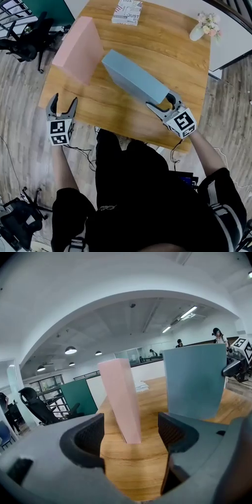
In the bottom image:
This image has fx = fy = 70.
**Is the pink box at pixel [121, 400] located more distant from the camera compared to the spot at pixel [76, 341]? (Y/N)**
N

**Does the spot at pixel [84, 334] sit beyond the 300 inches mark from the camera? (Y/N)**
N

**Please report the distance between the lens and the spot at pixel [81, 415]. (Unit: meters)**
1.086

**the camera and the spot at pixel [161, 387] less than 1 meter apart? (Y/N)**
Y

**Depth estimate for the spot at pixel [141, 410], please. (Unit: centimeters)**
43.8

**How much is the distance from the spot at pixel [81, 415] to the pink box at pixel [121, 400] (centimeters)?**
128.9

